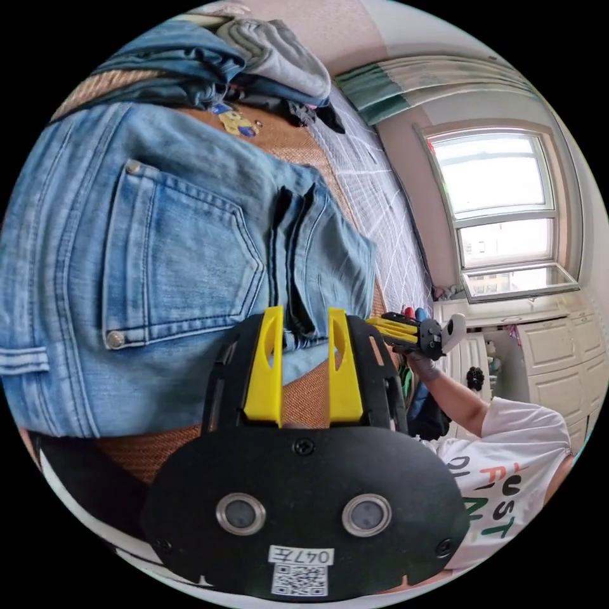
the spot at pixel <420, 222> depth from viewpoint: 2.386 m.
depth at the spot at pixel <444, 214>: 2.063 m.
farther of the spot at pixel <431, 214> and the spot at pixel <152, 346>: The spot at pixel <431, 214>.
